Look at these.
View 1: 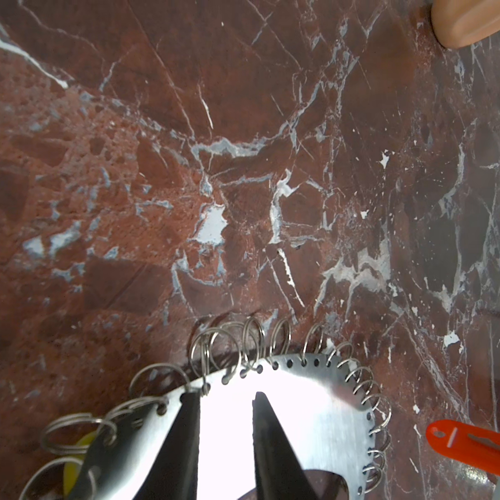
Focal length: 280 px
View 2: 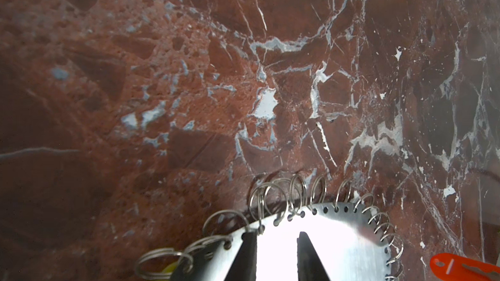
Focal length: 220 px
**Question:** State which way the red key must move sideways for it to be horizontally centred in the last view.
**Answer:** left

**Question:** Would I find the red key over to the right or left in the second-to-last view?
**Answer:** right

